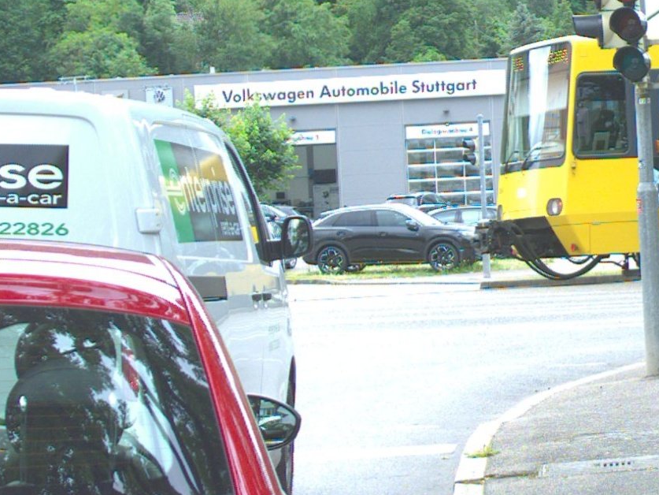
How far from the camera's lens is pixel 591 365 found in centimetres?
2234

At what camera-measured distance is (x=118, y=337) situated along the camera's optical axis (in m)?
4.65

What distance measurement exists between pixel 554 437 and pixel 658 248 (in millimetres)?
21553

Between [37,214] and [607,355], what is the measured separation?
1442 cm

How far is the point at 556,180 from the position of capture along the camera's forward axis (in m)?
36.5

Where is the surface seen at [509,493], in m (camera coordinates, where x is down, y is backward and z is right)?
(1.21, -13.33, 0.89)

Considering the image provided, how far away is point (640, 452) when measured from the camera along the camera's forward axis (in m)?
14.2

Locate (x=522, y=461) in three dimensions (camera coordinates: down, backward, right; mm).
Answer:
(1129, -14310, 1025)

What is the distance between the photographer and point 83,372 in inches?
202

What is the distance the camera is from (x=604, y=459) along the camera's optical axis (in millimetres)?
13935

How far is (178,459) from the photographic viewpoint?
4625mm

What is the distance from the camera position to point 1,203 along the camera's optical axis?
9.23m

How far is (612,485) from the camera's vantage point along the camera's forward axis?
1293 centimetres

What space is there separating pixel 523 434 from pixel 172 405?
37.9 feet

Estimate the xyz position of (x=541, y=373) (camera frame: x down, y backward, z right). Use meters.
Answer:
(1.01, -21.63, 1.70)
